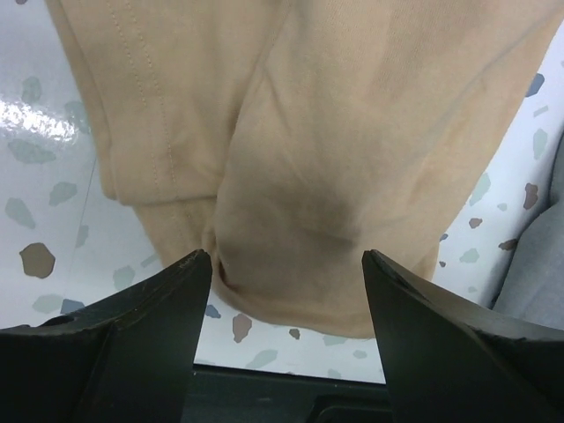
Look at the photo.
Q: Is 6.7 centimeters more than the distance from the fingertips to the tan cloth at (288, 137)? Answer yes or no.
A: Yes
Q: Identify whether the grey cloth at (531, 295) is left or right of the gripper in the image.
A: Right, as far as I can tell.
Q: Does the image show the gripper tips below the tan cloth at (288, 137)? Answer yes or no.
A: Yes.
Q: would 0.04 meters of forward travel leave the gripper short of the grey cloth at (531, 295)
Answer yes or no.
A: No
